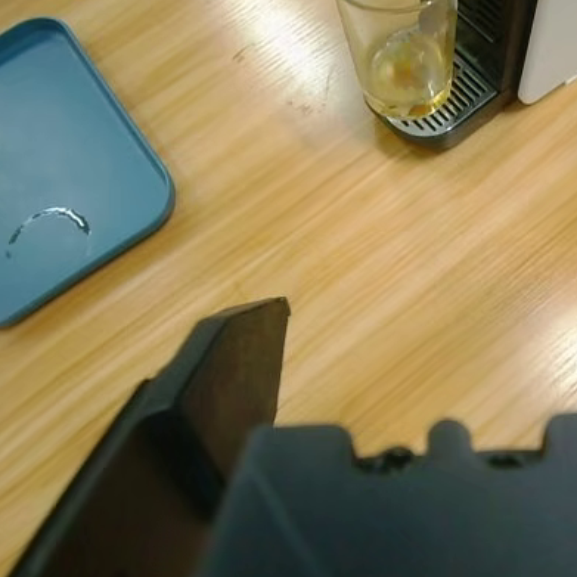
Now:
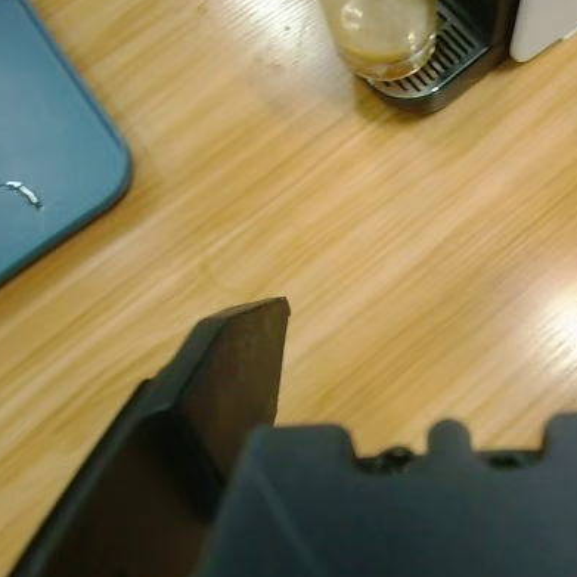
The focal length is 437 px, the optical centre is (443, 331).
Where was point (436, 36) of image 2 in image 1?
[451, 82]
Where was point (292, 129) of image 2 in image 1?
[320, 163]
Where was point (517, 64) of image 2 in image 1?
[524, 106]
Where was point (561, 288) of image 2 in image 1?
[569, 308]
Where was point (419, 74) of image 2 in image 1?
[435, 115]
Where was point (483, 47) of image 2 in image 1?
[493, 92]
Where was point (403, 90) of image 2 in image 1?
[420, 129]
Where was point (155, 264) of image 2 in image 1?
[192, 284]
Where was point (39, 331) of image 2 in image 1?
[82, 344]
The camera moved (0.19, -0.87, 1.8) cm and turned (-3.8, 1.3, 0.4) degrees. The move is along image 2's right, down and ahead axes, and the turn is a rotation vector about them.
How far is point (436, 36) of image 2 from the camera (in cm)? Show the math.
Match in image 1: (451, 82)
Lens distortion: small
With the camera's turn undone = (451, 82) rotated by (3.8, -1.3, -0.4) degrees = (439, 42)
Parallax in y = 42 - 36 = 6 px, too small to triangulate
Depth ~ 27.2 cm
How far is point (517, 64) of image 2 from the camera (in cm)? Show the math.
Match in image 1: (524, 106)
Lens distortion: small
With the camera's turn undone = (524, 106) rotated by (3.8, -1.3, -0.4) degrees = (515, 68)
Parallax in y = 68 - 64 = 4 px, too small to triangulate
Depth ~ 31.1 cm
